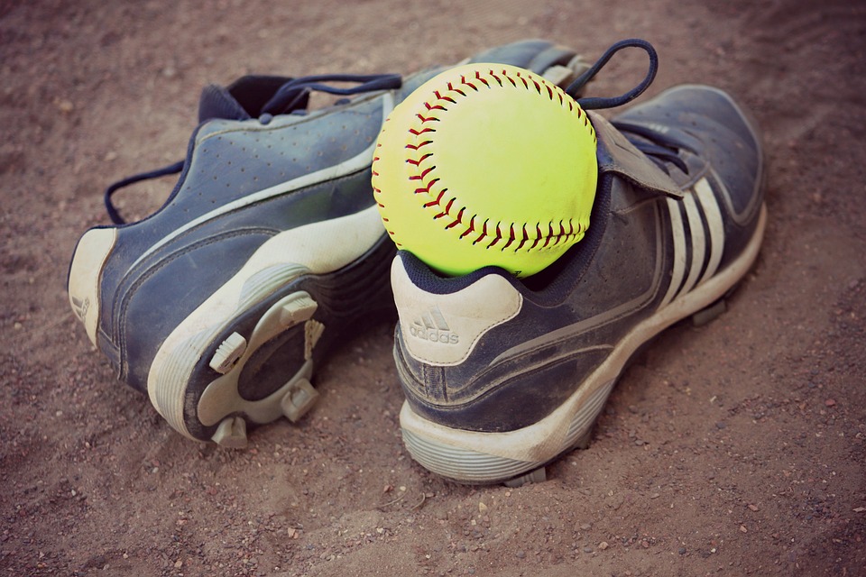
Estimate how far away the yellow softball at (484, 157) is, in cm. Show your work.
Edges: (372, 170), (597, 170)
Real size ≈ 9.5 cm
Size in the image = 597 - 372 = 225 px
Focal length ≈ 2050 px
Depth = focal length × real size / size in the image = 2050 × 9.5 / 225 = 86.6 cm
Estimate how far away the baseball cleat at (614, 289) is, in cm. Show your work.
Edges: (399, 415), (762, 147)
Real size ≈ 20.1 cm
Size in the image = √((762 - 399)² + (415 - 147)²) = 451 px
Depth = focal length × real size / size in the image = 2050 × 20.1 / 451 = 91.4 cm
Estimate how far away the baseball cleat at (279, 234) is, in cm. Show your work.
Edges: (445, 68), (155, 411)
Real size ≈ 20.7 cm
Size in the image = √((445 - 155)² + (411 - 68)²) = 449 px
Depth = focal length × real size / size in the image = 2050 × 20.7 / 449 = 94.5 cm
